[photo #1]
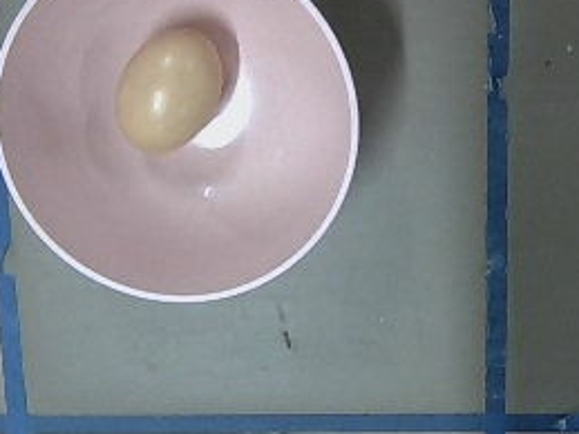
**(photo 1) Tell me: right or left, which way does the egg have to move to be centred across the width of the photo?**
right

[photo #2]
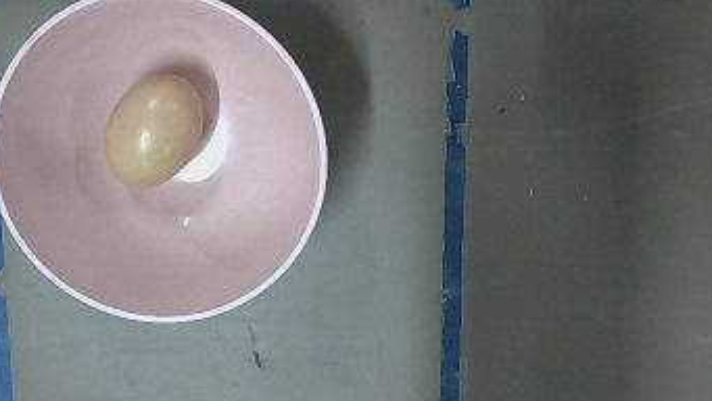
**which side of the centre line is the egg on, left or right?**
left

